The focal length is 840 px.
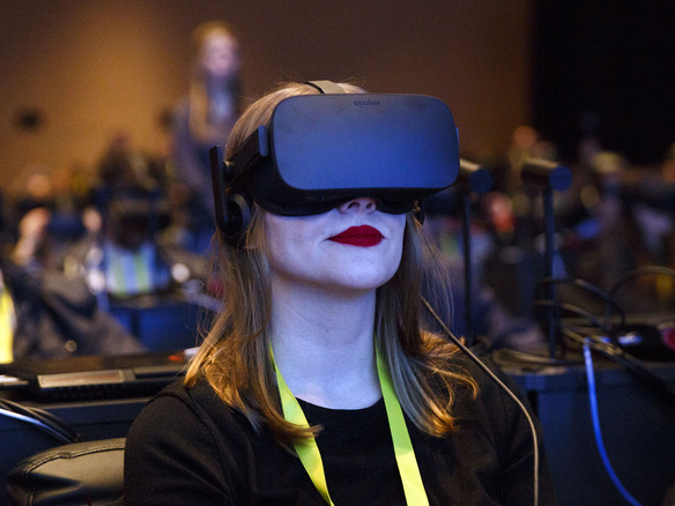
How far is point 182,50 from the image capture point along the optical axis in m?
8.23

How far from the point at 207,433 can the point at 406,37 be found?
777 cm

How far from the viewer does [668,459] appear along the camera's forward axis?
5.16ft

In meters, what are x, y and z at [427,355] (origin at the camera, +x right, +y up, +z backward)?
(0.13, -0.15, -1.22)

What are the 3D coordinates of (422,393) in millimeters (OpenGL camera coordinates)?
(115, -190, -1141)

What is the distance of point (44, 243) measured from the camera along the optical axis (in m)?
4.34

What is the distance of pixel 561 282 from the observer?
1.56 meters

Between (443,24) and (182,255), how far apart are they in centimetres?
588

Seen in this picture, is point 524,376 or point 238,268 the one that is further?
point 524,376

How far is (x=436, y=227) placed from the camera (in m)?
3.41

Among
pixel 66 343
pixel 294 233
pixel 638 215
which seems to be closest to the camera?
pixel 294 233

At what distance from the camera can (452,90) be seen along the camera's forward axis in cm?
913

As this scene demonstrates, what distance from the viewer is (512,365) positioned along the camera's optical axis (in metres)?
1.57

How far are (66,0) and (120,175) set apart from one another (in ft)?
13.7

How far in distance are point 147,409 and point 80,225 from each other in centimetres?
365

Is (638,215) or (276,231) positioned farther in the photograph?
(638,215)

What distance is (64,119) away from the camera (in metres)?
8.05

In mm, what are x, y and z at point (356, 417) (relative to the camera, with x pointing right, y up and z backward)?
(25, -213, -1089)

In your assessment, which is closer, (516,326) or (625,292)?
(516,326)

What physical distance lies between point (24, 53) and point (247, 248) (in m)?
7.41

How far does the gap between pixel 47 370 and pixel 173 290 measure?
207 centimetres

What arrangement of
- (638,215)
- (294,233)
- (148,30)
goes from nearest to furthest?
(294,233) → (638,215) → (148,30)

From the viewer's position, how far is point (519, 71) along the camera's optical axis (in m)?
9.45
